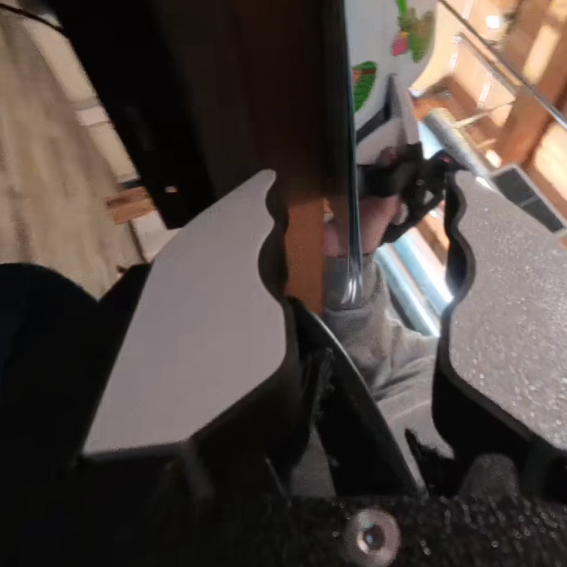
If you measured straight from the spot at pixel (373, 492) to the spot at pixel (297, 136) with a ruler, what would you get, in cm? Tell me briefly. It comes to 16.9cm.
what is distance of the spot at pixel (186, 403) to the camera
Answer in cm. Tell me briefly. 7.4cm or so.
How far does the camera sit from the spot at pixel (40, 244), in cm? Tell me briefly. Around 232.4cm.
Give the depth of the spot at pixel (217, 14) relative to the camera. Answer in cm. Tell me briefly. I'd estimate 15.6cm.
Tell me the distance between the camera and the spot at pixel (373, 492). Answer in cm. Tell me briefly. It's 23.7cm away.
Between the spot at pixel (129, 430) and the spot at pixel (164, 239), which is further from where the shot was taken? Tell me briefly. The spot at pixel (164, 239) is the farther one.
